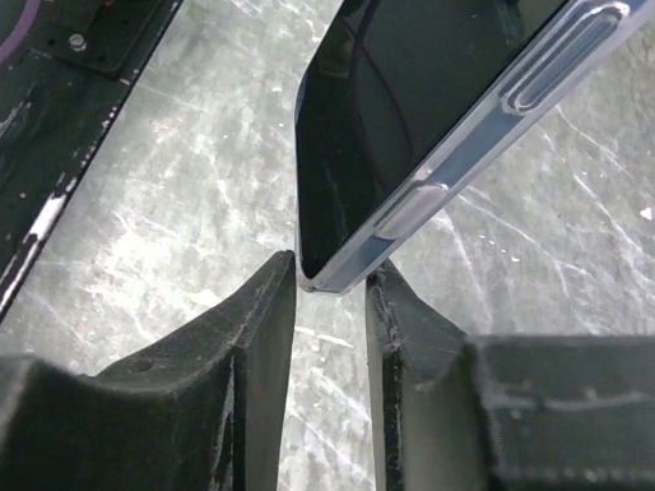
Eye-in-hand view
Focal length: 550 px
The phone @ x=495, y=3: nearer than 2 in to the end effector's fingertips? No.
